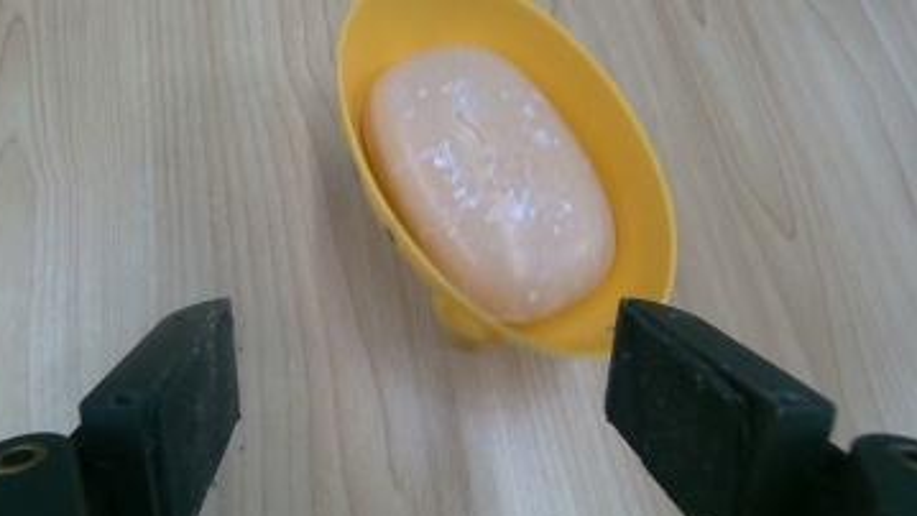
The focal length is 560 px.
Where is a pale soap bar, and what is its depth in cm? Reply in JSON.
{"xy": [481, 159], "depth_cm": 15.3}
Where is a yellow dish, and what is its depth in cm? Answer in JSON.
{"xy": [394, 29], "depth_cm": 17.6}
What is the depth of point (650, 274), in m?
0.151
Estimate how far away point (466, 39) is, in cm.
17.8
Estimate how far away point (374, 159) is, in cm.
16.2
